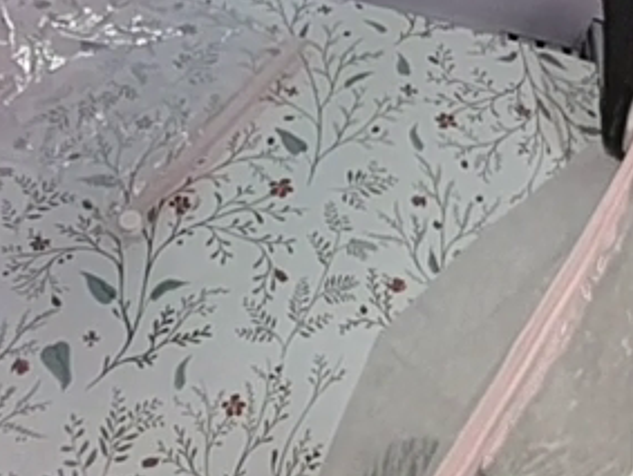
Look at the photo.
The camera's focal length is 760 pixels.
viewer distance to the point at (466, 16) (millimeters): 782
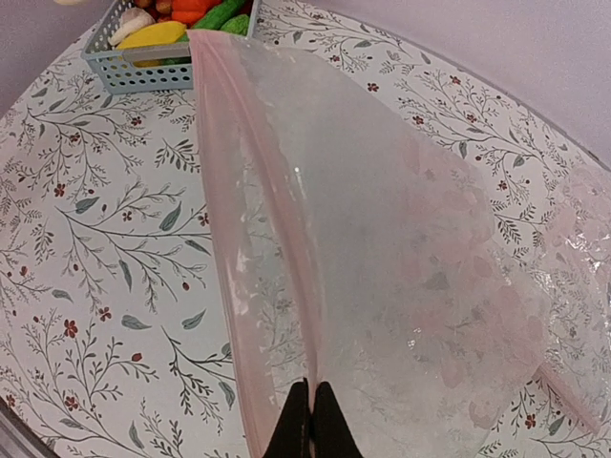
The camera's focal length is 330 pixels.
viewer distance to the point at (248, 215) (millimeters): 321
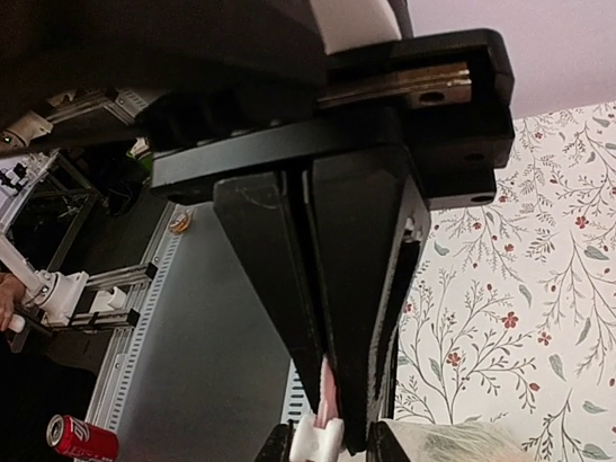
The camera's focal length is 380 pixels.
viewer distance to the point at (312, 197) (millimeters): 84
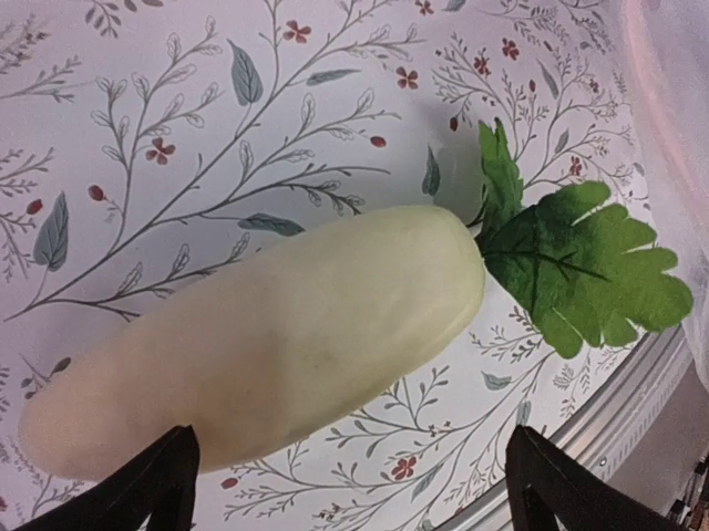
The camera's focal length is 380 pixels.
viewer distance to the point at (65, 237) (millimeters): 129
